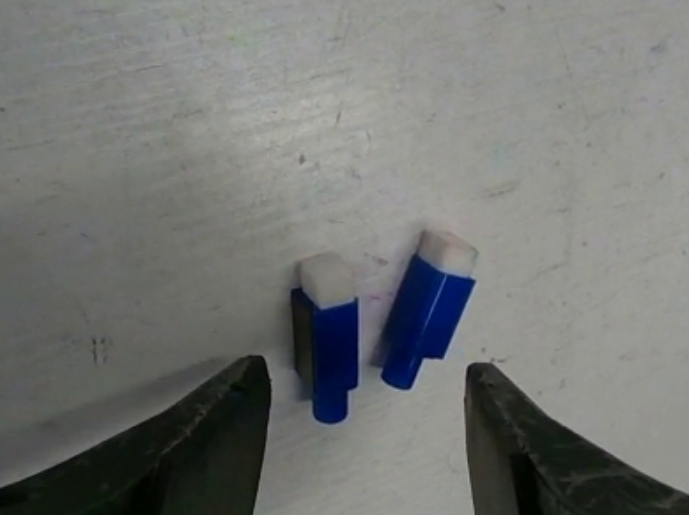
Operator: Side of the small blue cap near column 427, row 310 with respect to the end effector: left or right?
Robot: right
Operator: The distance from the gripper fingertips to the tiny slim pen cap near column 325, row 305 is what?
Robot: 18 millimeters
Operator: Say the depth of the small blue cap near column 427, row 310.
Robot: 168 millimeters
